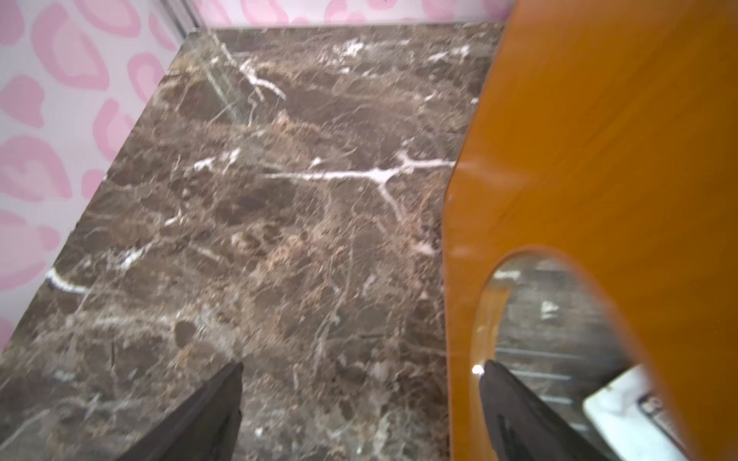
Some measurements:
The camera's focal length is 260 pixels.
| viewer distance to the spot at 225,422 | 8.5 cm |
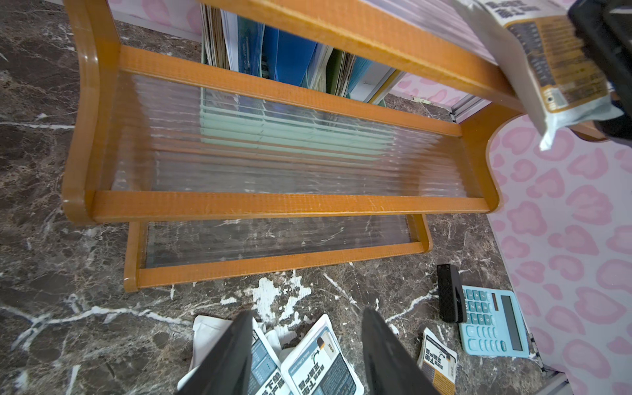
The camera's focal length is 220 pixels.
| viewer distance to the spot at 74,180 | 13.7 cm |
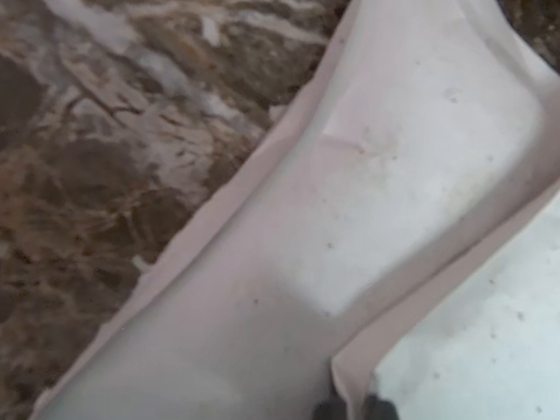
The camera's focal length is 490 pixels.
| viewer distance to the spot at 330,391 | 10.7 cm |
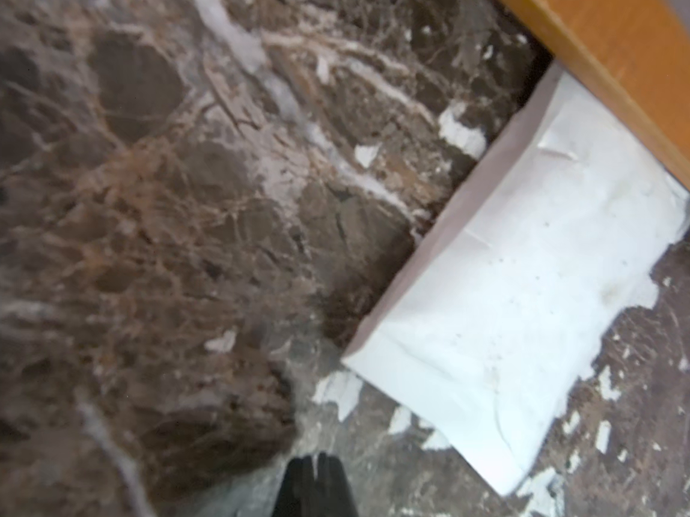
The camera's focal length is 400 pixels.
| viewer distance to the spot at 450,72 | 10.4 cm |
